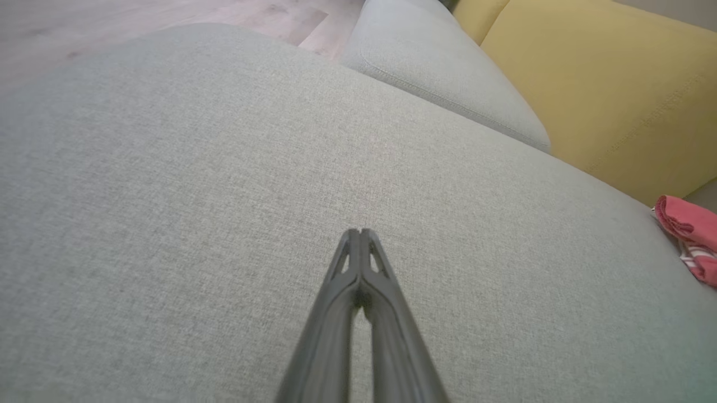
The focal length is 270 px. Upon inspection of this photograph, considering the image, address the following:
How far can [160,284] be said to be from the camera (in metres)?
0.13

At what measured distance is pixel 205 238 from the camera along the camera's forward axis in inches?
6.06

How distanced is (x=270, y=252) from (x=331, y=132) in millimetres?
137

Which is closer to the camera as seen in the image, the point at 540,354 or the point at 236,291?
the point at 236,291

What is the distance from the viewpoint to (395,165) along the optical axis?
0.826 ft

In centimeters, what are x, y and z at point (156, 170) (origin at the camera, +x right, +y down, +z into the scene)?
(-12.7, -2.7, 16.9)

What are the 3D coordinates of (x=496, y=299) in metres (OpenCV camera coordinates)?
(0.100, 0.062, 0.197)

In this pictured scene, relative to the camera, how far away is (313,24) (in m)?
1.71

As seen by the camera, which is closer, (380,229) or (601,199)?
(380,229)

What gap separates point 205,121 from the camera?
21.1 cm

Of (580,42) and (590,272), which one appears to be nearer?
(590,272)

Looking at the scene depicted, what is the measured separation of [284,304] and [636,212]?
0.56 metres

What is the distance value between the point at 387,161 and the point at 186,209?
6.45 inches

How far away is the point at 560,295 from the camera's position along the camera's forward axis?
220 mm

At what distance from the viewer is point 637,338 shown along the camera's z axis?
0.22 meters

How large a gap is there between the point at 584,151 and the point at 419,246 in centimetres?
69.1

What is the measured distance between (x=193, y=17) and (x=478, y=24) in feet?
4.76

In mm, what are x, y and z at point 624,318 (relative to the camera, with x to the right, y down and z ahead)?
(236, 93, 231)

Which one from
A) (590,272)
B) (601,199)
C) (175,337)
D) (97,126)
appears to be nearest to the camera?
(175,337)

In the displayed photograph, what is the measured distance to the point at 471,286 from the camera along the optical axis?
196mm

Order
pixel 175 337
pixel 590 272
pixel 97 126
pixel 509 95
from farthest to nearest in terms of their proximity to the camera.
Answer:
pixel 509 95 > pixel 590 272 > pixel 97 126 > pixel 175 337

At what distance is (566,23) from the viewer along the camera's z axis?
838 mm

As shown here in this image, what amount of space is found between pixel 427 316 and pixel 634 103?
0.74 metres
